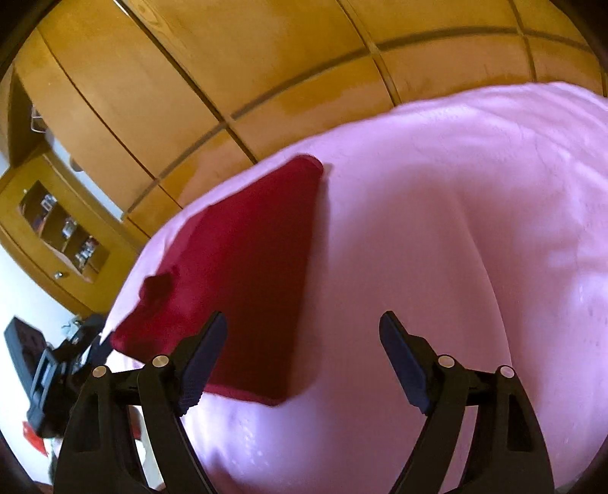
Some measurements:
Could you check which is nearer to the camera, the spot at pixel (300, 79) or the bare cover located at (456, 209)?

the bare cover located at (456, 209)

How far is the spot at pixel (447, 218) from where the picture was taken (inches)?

about 6.9 in

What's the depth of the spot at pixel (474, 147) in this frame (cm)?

about 20.9 cm

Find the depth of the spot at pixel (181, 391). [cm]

about 6.1 cm

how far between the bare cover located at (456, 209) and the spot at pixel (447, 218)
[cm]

about 1.4 cm

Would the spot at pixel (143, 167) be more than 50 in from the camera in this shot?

no

